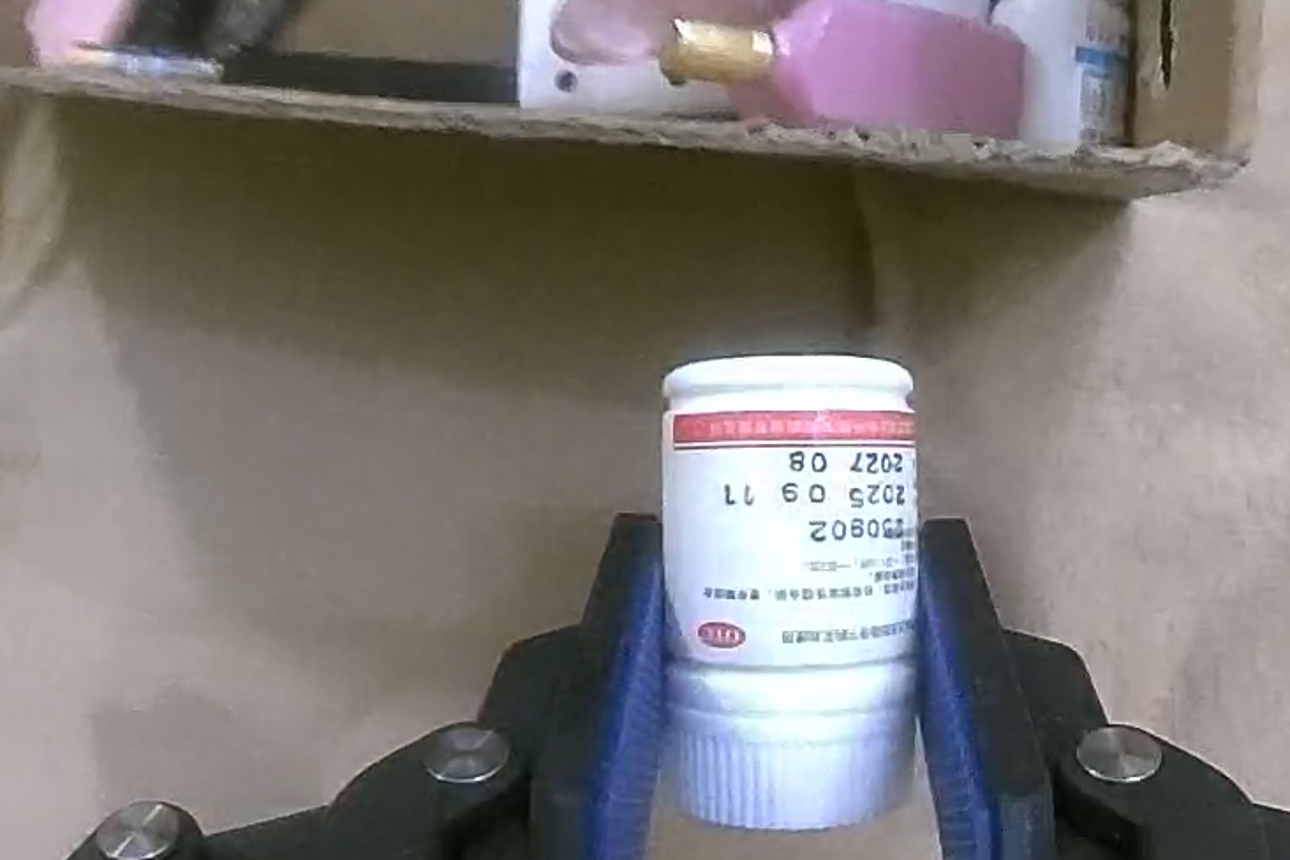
Estimate the camera's range to the pink perfume bottle near (866, 64). Give it in centimetres.
Answer:
It's about 16.9 cm away.
Estimate the camera's range to the white pill bottle near (786, 453). Give it in centimetres.
Answer:
It's about 10.5 cm away.
Before I do anything, I need to know how wide the white pill bottle near (786, 453) is. Give it in centimetres.
Answer:
Approximately 2.5 cm.
